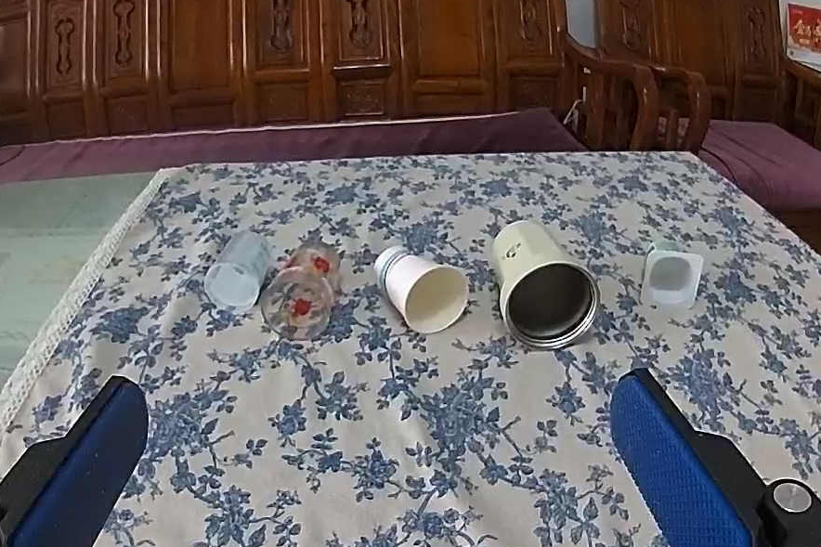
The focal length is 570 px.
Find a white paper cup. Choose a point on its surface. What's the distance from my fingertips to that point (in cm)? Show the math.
Where the fingertips would meet: at (377, 365), depth ≈ 13.1 cm
White paper cup: at (428, 292), depth ≈ 53.1 cm
Ahead = object depth - fingertip depth = 53.1 - 13.1 = 40.0 cm
Right of the fingertips ≈ 4.7 cm
Down from the fingertips ≈ 3.5 cm
Straight-line distance = √(ahead² + right² + down²) = √(40.0² + 4.7² + 3.5²) = 40.4 cm
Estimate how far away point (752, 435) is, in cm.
38.1
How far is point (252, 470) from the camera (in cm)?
39.2
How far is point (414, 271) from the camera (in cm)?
52.9
